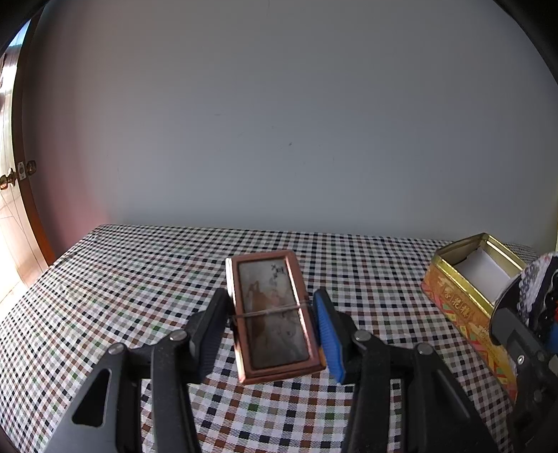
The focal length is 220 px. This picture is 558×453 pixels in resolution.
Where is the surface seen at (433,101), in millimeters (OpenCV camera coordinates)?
(249, -204, 241)

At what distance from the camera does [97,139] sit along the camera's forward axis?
0.333 m

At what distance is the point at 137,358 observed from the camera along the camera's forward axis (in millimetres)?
62

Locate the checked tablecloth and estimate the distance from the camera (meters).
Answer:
(134, 281), 0.234 meters

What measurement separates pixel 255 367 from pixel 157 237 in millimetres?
323

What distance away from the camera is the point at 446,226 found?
1.080 ft

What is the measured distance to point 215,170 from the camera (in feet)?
1.127

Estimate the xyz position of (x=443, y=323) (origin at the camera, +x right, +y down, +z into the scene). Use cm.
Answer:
(18.3, 10.3, 17.2)

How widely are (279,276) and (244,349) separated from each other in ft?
0.153

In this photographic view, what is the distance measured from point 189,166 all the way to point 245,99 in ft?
0.485

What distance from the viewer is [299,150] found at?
1.033 feet

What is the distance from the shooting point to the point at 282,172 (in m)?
0.333

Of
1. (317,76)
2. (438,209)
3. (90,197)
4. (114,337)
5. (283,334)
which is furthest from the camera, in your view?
(90,197)

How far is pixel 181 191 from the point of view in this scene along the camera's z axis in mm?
367

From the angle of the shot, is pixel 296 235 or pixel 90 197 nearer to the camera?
pixel 296 235

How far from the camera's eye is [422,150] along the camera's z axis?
0.282 metres

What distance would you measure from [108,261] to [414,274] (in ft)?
1.516

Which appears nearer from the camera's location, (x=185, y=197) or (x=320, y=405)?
(x=320, y=405)
